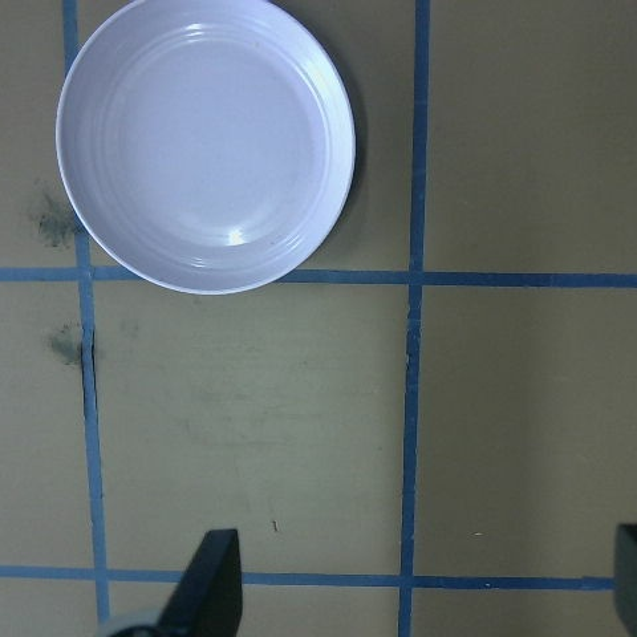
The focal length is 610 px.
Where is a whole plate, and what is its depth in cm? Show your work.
Pixel: (205, 125)
Opposite edges: (57, 146), (353, 146)
Apparent size = 353 - 57 = 296 px
Actual size ~ 19.6 cm
Distance = focal length * actual size / apparent size = 610 * 19.6 / 296 = 40.4 cm
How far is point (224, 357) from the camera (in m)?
0.452
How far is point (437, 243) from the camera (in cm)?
43.7
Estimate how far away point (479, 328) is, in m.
0.447
